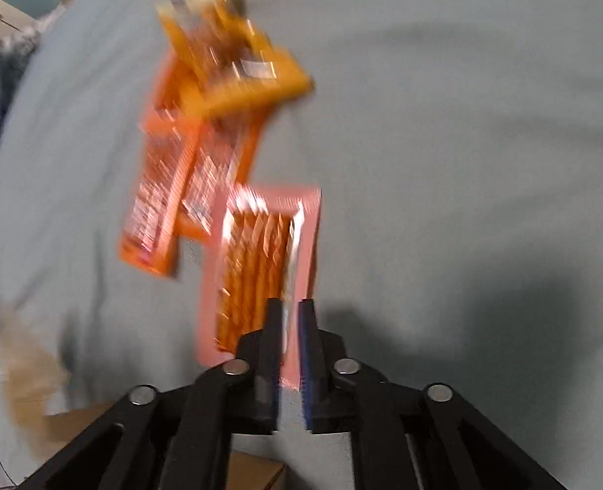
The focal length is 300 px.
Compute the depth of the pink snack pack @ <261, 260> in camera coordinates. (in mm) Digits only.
173
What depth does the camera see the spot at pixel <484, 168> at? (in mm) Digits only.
145
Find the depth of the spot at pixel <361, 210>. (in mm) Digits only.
171
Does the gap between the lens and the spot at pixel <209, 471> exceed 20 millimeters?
Yes
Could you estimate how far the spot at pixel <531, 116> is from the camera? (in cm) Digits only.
13.3
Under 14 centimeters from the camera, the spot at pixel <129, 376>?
No
